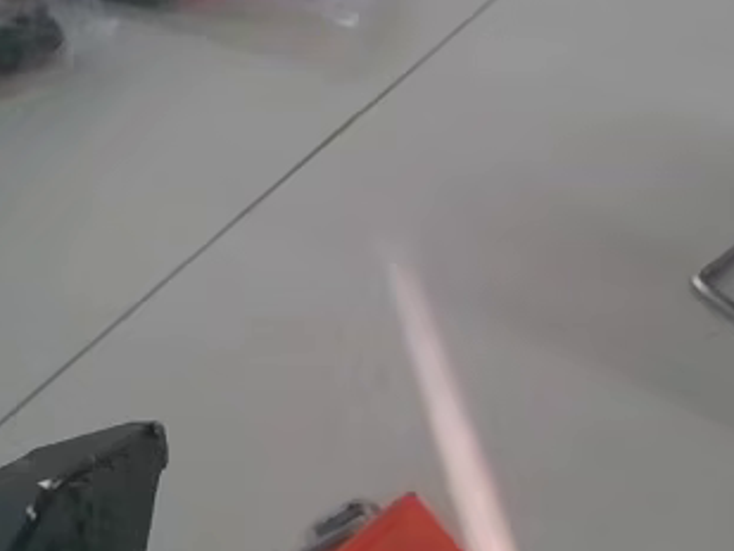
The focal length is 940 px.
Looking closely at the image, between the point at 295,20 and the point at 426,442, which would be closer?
the point at 426,442

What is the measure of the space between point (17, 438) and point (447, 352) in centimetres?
14.4

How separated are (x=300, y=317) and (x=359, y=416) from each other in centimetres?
5.3

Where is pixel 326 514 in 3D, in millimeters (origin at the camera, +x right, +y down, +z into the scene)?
(-12, 71, 275)

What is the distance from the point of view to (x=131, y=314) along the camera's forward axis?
1.121ft

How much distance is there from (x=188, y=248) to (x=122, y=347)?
0.189 feet

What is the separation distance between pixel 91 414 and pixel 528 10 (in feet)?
1.12

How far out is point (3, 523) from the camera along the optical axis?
0.07m

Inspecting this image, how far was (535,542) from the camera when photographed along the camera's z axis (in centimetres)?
26.7

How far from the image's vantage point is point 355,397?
0.31 m

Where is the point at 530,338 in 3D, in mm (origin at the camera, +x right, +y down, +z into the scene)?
(58, 23, 333)

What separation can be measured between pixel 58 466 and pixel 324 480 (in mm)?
211

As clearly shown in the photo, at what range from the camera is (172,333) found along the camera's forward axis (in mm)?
334

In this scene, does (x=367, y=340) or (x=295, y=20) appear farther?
(x=295, y=20)

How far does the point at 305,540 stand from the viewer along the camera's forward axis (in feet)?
0.88

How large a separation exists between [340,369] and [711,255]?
0.511ft

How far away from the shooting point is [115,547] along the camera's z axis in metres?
0.09

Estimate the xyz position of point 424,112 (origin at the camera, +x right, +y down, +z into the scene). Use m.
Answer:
(0.026, -0.074, 0.449)

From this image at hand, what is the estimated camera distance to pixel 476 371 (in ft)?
1.05

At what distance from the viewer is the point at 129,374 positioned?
0.32 metres
